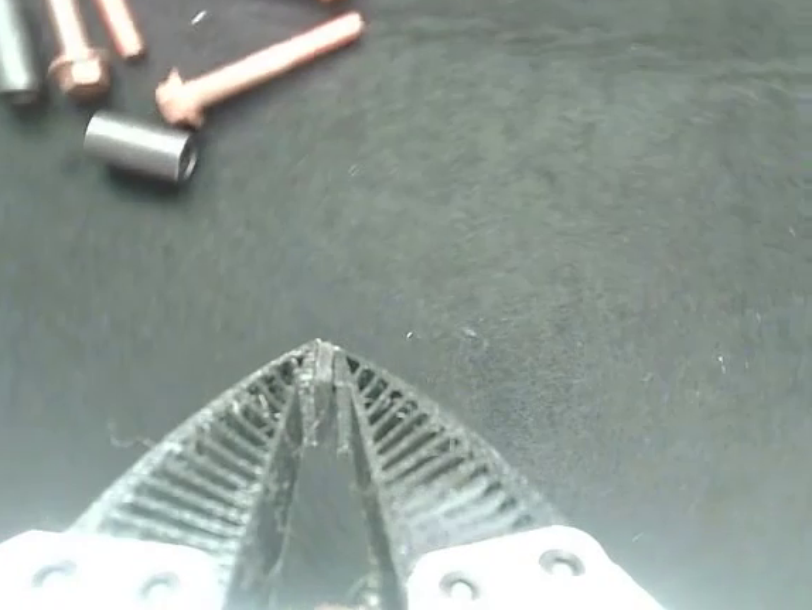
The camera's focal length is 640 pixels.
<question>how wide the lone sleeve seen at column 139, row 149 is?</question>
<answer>18 millimeters</answer>
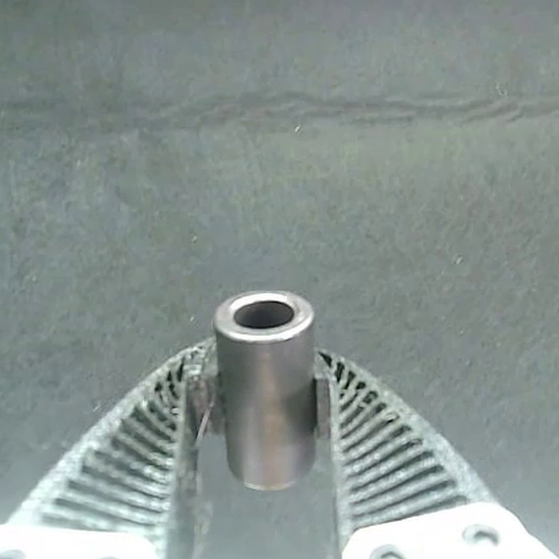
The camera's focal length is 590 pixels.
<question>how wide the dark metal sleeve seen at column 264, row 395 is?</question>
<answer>20 millimeters</answer>
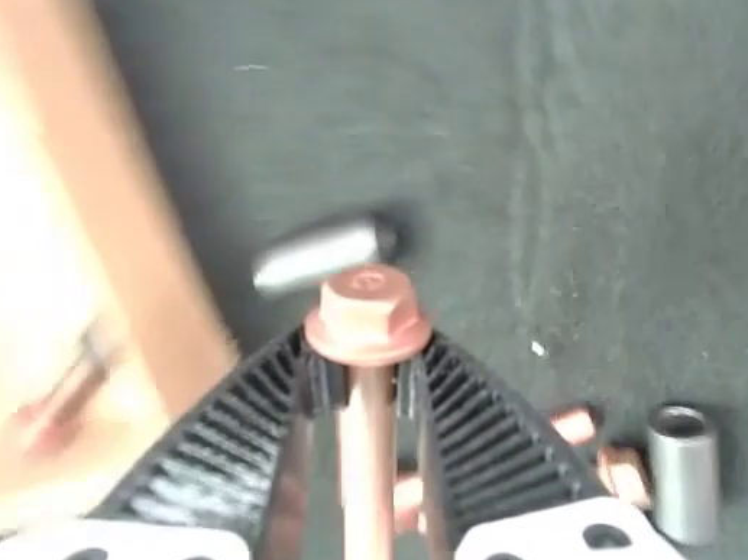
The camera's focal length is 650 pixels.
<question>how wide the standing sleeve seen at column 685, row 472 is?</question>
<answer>19 millimeters</answer>
